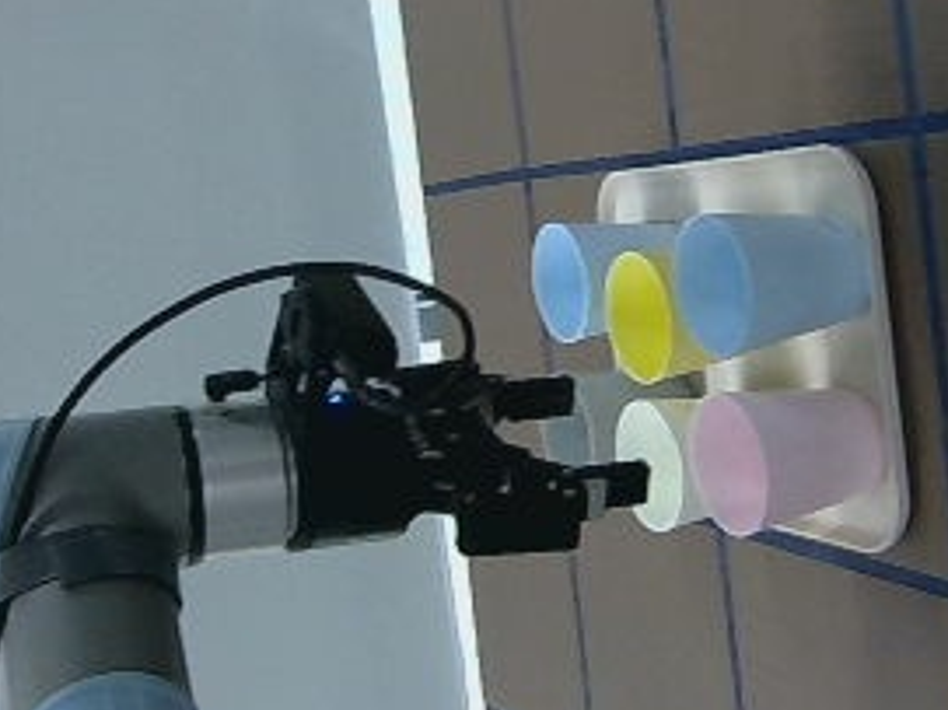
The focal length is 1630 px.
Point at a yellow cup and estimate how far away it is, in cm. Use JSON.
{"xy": [652, 344], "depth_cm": 94.8}
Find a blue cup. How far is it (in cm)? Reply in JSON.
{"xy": [760, 281], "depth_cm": 82.0}
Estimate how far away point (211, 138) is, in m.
2.537
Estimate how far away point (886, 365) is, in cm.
85.4
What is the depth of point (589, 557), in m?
1.237
